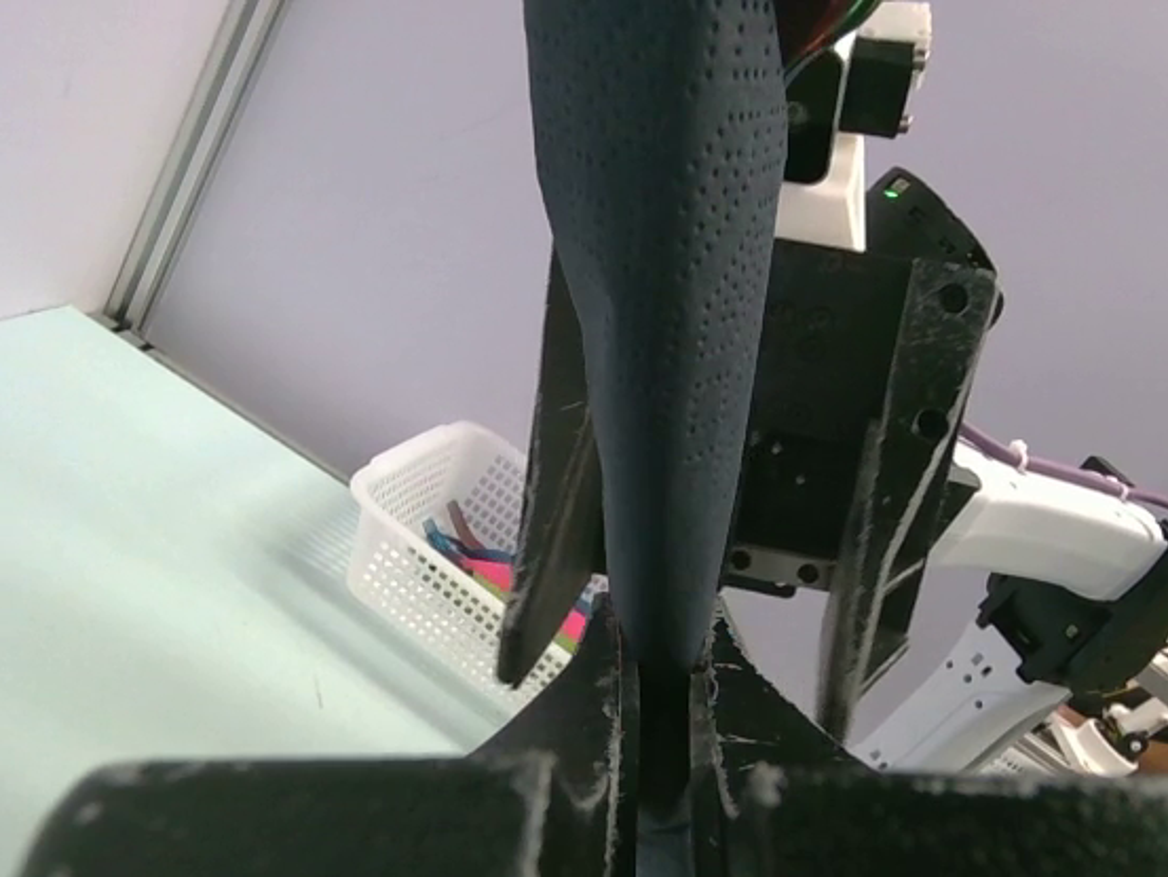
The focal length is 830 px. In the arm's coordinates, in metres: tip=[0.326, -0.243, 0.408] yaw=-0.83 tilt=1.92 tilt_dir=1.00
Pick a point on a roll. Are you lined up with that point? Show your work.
Roll: pixel (660, 318)
Where the gripper would land if lowered vertically: below the picture
Gap right in the picture ≈ -0.035 m
Gap up in the picture ≈ -0.043 m, after correcting for the viewing angle (in raw pixels, the point is above the landing spot)
Picture right, in the arm's axes = (cos(yaw), sin(yaw)) = (cos(-0.83), sin(-0.83)) = (0.675, -0.738)
Picture up, in the arm's axes = (-sin(yaw), cos(yaw)) = (0.738, 0.675)
Move = gap right × picture right + gap up × picture up = -0.035 × (0.675, -0.738) + (-0.043) × (0.738, 0.675) = (-0.055, -0.003) m
Goal = tip + move = (0.326, -0.243) + (-0.055, -0.003) = (0.271, -0.246) m
Distance to move = √((-0.055)² + (-0.003)²) = 0.055 m
Lined up (within 0.02 m)? 0.055 ≥ 0.02, so no
